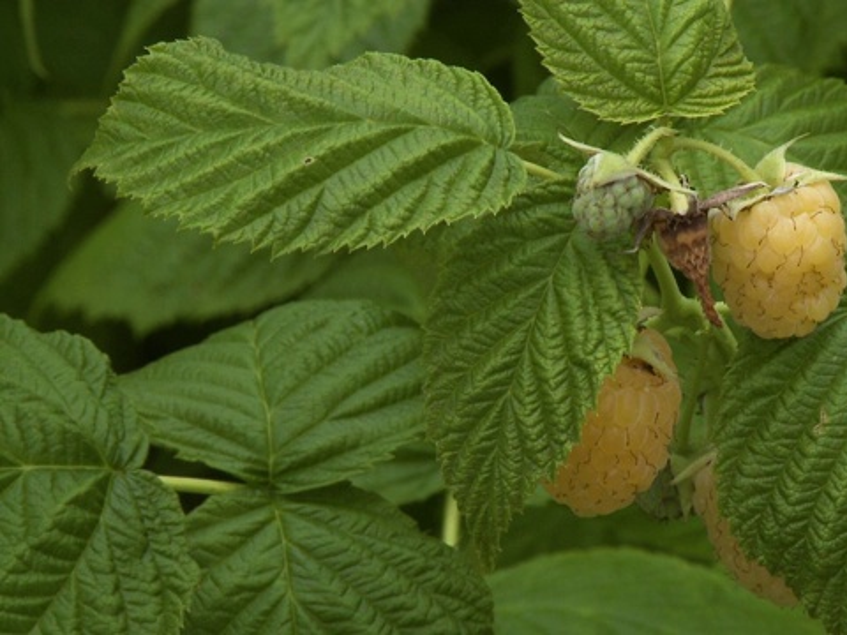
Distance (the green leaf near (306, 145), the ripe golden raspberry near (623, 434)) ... 0.053 metres.
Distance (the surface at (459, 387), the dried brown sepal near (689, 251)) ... 0.037 metres.
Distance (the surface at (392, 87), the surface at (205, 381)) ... 0.071 metres.
